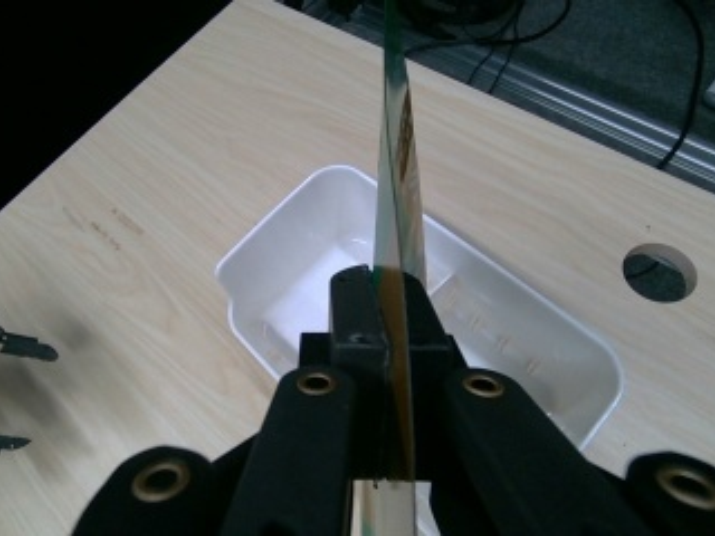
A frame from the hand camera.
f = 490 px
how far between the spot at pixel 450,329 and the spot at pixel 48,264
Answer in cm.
38.7 centimetres
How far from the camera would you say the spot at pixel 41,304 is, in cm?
43.8 centimetres
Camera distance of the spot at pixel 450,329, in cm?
37.6 centimetres
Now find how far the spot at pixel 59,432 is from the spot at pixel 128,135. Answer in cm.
31.0 centimetres
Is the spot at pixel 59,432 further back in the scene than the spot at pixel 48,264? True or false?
false
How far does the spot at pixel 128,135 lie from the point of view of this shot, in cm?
51.3 centimetres
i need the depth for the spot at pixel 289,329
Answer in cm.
39.4 centimetres
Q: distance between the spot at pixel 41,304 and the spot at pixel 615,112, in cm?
130.0 centimetres
